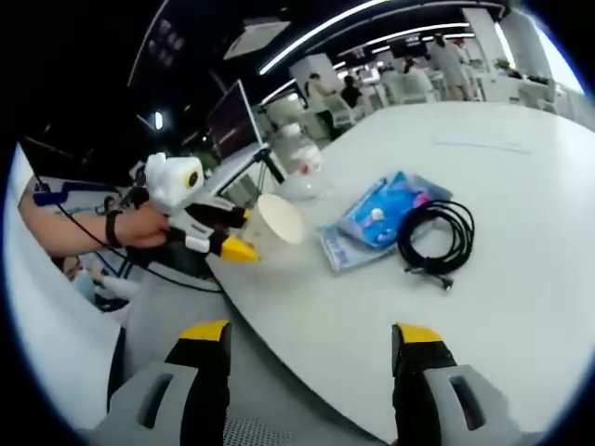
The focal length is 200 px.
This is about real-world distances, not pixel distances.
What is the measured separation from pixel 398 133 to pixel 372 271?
1.778ft

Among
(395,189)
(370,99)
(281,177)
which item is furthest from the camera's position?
(370,99)

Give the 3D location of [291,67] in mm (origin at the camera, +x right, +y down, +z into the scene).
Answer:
(-352, -3725, 3285)

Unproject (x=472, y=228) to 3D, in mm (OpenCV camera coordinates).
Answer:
(197, -5, 173)

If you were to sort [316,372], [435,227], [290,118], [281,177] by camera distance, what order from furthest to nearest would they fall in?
[290,118]
[281,177]
[435,227]
[316,372]

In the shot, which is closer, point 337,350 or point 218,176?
point 337,350

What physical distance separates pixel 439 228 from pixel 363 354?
0.623 feet

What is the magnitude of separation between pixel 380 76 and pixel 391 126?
314.7 cm

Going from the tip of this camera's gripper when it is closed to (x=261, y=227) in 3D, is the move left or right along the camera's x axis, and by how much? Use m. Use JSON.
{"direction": "left", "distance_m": 0.062}

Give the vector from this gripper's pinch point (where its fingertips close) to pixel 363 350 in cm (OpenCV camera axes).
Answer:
(4.6, 6.7, 4.3)

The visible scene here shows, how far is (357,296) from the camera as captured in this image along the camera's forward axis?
0.224 meters

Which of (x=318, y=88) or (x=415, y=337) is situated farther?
(x=318, y=88)

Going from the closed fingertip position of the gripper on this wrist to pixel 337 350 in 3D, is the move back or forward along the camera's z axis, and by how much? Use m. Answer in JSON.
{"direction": "forward", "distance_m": 0.056}

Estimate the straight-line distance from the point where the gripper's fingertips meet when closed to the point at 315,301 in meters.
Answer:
0.126

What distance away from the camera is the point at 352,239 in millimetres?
287

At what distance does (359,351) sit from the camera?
0.561 feet

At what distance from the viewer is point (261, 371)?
0.655 ft

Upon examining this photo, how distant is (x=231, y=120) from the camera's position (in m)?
0.572

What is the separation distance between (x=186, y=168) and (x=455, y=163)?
47.2 cm

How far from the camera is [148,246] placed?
0.764 ft

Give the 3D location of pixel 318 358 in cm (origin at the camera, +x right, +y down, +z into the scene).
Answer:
(1.3, 13.9, 18.5)

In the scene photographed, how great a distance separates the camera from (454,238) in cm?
19.0

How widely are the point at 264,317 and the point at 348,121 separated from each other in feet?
10.914

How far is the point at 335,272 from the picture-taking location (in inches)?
10.61

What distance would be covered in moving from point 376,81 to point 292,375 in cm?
388.0

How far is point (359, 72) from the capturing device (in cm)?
257.6

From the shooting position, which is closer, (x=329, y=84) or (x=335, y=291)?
(x=335, y=291)
